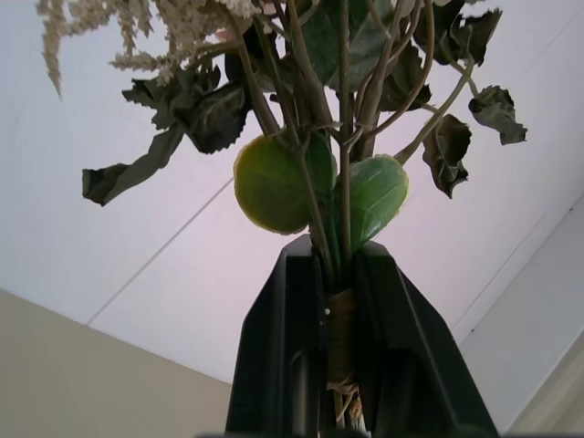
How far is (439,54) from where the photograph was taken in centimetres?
11.1

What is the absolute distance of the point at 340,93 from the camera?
0.280 ft

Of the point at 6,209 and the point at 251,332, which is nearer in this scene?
the point at 251,332

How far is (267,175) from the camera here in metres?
0.09

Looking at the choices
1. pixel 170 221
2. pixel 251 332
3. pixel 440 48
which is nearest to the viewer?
pixel 251 332

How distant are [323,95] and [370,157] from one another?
19 millimetres

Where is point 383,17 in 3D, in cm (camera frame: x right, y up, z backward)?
(2.2, 4.8, -8.4)

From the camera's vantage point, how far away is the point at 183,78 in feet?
0.29

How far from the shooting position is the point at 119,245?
0.52 meters

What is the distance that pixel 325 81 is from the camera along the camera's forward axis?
0.282ft

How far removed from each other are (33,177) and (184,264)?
9.82 inches

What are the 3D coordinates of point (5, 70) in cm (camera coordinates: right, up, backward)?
(-30.1, 15.8, -37.1)

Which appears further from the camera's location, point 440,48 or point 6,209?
point 6,209

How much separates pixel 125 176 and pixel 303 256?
0.181 feet

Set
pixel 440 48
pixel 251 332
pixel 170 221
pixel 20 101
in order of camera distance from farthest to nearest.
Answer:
pixel 170 221
pixel 20 101
pixel 440 48
pixel 251 332

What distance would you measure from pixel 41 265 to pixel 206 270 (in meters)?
0.24

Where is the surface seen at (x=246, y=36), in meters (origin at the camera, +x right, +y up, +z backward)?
(-0.011, 0.045, -0.086)

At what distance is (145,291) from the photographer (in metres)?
0.58

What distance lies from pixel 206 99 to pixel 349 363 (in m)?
0.07

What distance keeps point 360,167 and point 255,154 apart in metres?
0.03

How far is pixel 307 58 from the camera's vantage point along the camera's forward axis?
0.272ft

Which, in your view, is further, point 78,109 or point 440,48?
point 78,109

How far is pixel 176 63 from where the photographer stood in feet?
0.28
